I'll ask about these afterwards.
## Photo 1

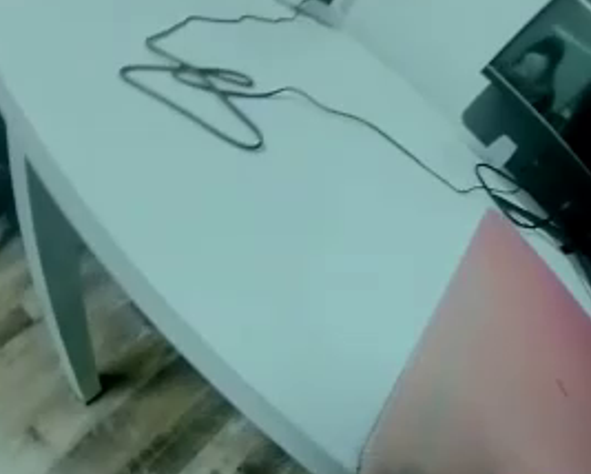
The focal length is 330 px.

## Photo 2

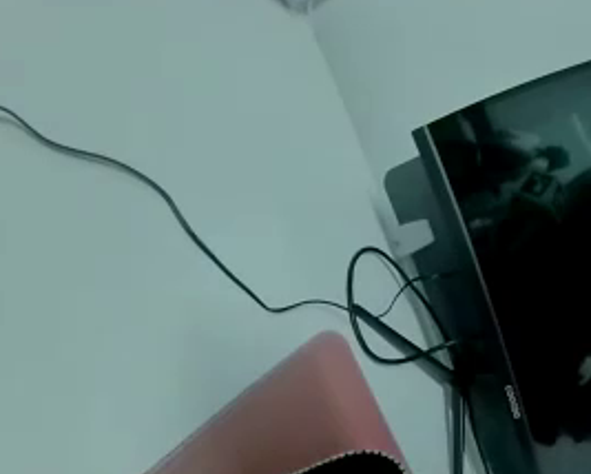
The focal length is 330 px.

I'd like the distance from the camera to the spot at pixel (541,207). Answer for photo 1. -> The camera is 490 millimetres from the spot at pixel (541,207).
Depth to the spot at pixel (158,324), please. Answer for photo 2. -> 185 millimetres from the camera.
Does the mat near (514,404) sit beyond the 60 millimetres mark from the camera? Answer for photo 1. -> yes
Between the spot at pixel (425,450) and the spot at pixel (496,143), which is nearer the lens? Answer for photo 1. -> The spot at pixel (425,450).
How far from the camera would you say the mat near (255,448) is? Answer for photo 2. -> It's roughly 180 millimetres from the lens.
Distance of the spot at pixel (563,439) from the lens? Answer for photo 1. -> I'd estimate 143 millimetres.
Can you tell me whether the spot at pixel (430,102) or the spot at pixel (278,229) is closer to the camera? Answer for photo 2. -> The spot at pixel (278,229), by the look of it.
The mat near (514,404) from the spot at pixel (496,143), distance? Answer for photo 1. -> Roughly 502 millimetres in a straight line.
